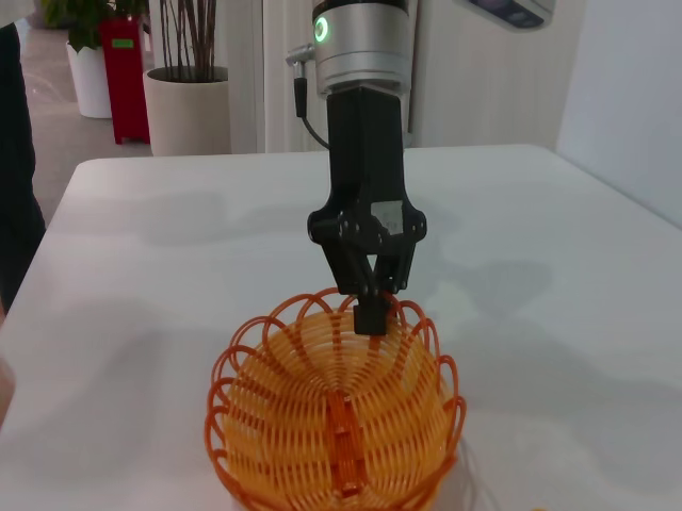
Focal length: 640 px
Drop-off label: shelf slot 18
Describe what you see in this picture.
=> A black robot gripper holds the rim of an orange woven basket on a white table, with potted plants in the background.
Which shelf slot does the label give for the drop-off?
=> The label gives shelf slot 18.
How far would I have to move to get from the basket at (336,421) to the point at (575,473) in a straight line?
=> approx. 0.128 m
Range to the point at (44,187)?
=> approx. 2.587 m
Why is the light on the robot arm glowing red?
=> It isn't red; it's glowing green.
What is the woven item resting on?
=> A white table
